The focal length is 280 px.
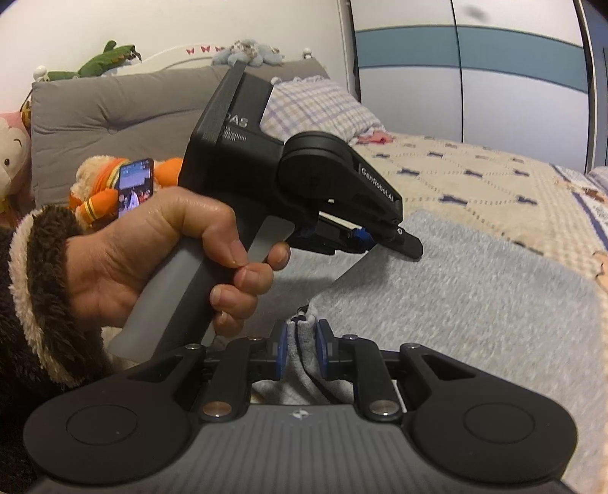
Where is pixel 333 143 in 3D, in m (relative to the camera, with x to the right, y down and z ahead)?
(0.017, -0.058, 0.135)

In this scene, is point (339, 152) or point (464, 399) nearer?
point (464, 399)

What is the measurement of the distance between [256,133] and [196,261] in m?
0.074

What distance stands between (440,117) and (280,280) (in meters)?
1.772

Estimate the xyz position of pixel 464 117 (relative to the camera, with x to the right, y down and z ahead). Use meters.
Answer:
(1.015, -0.868, 1.372)

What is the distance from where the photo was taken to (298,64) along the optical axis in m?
1.168

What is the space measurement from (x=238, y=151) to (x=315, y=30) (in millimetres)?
1861

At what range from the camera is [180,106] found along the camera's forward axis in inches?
29.94

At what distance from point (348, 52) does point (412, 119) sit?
0.694 m

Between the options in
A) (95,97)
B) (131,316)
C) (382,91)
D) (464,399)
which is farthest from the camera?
(382,91)

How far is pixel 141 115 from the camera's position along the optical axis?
67.2 centimetres

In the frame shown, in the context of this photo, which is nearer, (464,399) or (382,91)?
(464,399)

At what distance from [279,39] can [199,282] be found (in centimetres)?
161.2

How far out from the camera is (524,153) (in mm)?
1187

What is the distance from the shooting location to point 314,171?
142mm

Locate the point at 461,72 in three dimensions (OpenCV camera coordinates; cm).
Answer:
(98.2, -113.1, 123.4)

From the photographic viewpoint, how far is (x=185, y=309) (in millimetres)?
130

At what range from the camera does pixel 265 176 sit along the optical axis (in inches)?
5.69

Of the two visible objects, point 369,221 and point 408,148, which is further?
point 408,148

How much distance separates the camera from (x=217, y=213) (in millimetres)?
132

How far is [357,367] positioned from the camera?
2.94 inches

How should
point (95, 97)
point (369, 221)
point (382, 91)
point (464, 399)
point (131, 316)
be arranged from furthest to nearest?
point (382, 91) > point (95, 97) > point (369, 221) > point (131, 316) > point (464, 399)

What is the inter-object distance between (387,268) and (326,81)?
4.083 feet
